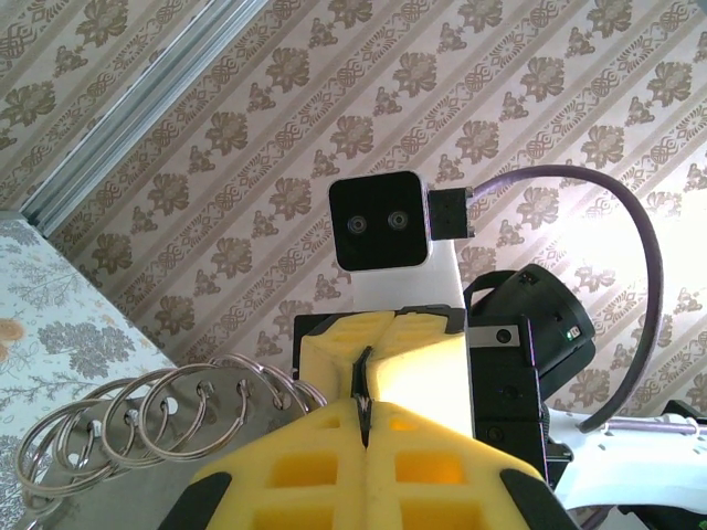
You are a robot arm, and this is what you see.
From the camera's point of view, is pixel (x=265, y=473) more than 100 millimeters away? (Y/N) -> N
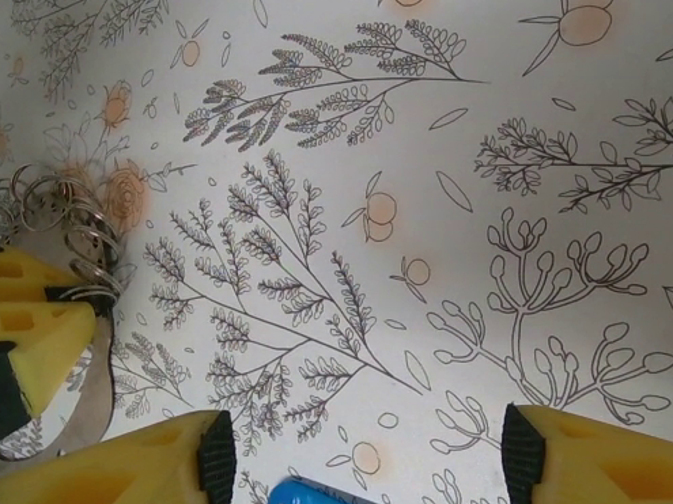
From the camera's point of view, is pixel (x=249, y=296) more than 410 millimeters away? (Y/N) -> N
